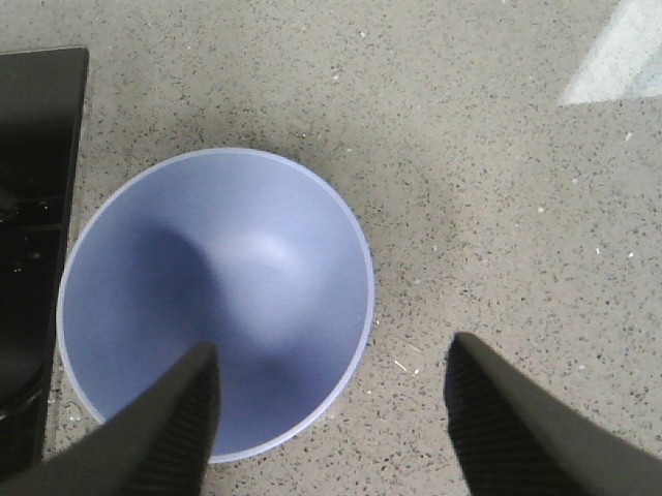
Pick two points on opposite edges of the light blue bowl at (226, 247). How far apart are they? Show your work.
Real size ~ 14.8 cm
Edges: (75, 247), (362, 351)
Size in pixels = sqrt((362 - 75)**2 + (351 - 247)**2) = 305 px
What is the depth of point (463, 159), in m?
0.33
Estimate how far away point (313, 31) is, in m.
0.37
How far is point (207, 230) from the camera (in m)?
0.31
